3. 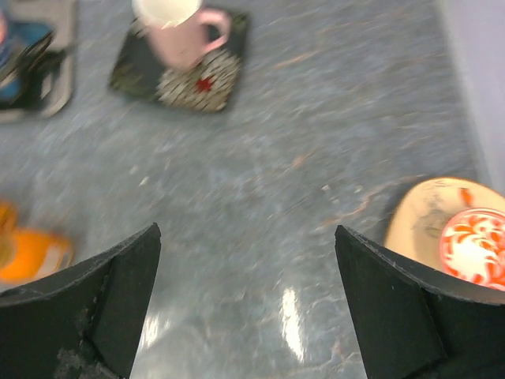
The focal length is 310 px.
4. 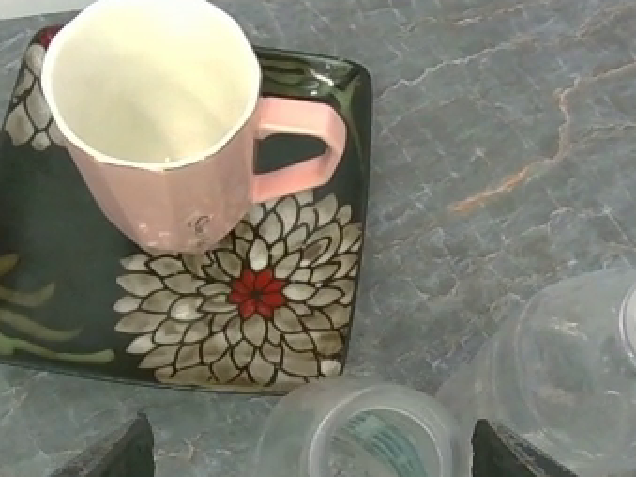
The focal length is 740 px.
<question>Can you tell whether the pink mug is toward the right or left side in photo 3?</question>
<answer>left</answer>
